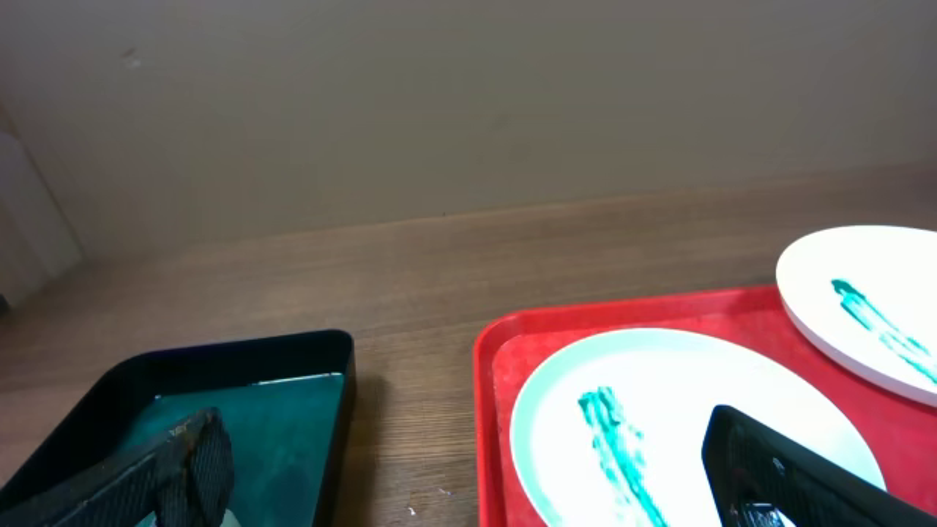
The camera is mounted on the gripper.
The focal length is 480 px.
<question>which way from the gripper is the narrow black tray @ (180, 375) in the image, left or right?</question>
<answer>left</answer>
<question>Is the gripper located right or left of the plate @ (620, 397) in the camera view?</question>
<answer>left</answer>
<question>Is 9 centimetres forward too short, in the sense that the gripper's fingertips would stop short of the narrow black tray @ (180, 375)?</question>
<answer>yep</answer>
